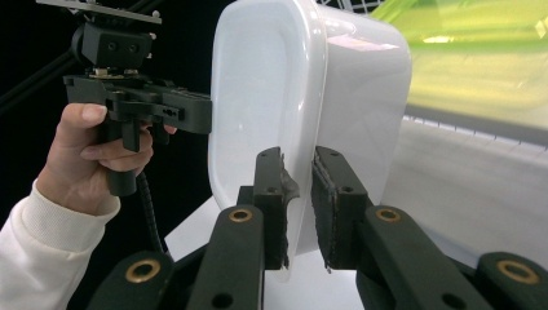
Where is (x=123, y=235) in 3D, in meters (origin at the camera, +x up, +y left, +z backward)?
(-0.365, 0.675, -1.256)

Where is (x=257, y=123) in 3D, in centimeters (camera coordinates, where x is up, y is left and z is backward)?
(1.8, 0.9, -16.6)

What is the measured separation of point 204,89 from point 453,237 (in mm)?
1075

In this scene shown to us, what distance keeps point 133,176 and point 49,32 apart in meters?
0.891

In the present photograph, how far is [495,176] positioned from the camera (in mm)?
336

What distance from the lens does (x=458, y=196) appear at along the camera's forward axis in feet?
1.119

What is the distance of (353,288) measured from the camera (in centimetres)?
34.0

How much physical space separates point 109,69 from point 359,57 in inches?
8.69

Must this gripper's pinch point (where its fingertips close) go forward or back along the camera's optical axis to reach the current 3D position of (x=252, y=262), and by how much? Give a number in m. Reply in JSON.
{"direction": "back", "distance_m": 0.059}

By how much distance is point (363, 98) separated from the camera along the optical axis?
0.135m

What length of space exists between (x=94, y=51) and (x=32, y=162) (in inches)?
38.89

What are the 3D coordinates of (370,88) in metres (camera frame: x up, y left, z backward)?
(0.032, -0.047, -0.136)

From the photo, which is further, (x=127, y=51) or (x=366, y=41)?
(x=127, y=51)

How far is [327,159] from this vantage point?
9.2cm

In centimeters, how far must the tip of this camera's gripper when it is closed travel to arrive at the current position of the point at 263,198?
4.1

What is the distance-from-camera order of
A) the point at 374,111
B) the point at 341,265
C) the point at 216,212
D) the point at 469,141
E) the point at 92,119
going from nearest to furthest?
the point at 341,265
the point at 374,111
the point at 92,119
the point at 469,141
the point at 216,212

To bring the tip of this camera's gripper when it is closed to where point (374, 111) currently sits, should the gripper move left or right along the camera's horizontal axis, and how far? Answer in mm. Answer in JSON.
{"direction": "right", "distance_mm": 44}

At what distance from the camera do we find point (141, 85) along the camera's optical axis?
0.251m

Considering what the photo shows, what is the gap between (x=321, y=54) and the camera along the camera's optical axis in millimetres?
95

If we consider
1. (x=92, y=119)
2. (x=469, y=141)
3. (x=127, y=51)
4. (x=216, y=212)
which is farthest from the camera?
(x=216, y=212)

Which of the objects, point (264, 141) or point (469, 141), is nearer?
point (264, 141)

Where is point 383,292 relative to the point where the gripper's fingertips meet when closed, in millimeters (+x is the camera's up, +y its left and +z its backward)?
(-26, -17, 46)

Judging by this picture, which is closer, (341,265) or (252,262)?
(252,262)

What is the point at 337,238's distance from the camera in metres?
0.076

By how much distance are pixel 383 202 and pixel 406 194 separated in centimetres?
3.2

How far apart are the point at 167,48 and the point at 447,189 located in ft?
3.408

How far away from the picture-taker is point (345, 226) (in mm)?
75
